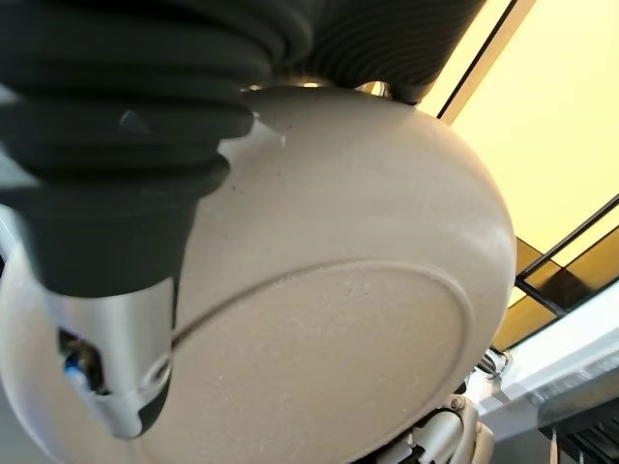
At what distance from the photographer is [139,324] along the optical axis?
6.6 centimetres

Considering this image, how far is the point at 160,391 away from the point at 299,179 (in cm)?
6.8

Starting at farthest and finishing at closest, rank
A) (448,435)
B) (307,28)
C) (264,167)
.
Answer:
(448,435) > (264,167) > (307,28)

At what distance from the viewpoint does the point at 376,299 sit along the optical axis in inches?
4.48

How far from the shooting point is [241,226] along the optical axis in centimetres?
8.4

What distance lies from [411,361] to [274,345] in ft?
0.248

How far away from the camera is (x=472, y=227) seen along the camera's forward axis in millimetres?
110

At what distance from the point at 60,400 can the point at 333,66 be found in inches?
5.07

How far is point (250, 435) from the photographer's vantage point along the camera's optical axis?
0.458 ft

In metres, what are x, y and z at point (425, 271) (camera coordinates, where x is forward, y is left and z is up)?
(0.111, -0.047, -0.009)

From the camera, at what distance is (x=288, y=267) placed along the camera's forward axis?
0.094 m

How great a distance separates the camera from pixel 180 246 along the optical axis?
65mm

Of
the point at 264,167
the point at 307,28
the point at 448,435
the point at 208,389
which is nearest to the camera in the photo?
the point at 307,28

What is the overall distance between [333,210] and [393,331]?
0.068m

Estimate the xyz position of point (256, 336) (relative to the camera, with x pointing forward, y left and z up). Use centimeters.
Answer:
(10.7, 1.3, -3.2)

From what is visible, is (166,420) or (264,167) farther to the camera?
(166,420)

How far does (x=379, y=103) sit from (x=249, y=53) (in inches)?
2.04

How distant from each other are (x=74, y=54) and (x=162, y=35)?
0.46 inches

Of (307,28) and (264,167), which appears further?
(264,167)

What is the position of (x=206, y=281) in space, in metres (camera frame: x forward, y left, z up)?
(0.089, 0.026, -0.010)

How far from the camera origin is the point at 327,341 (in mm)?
120

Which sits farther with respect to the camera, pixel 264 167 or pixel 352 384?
pixel 352 384

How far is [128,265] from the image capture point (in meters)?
0.058
